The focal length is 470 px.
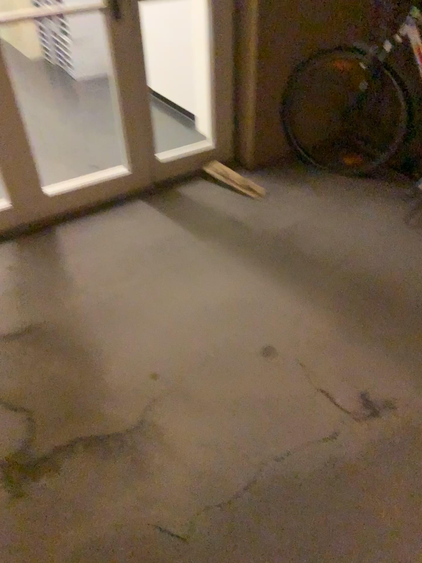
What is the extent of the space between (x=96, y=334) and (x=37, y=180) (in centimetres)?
92

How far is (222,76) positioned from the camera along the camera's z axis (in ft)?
9.18

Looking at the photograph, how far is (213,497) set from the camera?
4.35 ft

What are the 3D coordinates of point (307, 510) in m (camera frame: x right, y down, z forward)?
(0.27, 0.64, 1.28)

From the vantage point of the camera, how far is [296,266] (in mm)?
2068

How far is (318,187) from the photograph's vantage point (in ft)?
8.51

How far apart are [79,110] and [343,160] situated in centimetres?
192

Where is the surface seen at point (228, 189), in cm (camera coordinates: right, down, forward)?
(10, -48, 257)

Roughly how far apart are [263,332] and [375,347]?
43 centimetres

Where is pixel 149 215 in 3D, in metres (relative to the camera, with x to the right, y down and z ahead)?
(-0.30, -0.30, 2.31)

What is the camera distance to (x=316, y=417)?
1496 mm

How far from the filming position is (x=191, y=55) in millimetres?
3217

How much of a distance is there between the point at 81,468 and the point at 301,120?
2115 millimetres

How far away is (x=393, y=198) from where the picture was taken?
8.84 feet

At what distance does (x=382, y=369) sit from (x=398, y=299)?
1.45 ft

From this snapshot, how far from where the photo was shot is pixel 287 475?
1357 mm

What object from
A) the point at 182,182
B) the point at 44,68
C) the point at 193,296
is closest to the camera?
the point at 193,296

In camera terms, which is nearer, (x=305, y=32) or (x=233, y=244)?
(x=233, y=244)

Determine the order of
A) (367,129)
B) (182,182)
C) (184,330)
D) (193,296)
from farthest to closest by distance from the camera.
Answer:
(367,129) → (182,182) → (193,296) → (184,330)

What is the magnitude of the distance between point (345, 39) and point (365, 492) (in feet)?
7.50

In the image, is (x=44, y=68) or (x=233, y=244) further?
(x=44, y=68)

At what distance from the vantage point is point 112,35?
86.0 inches

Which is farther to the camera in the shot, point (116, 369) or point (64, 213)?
point (64, 213)
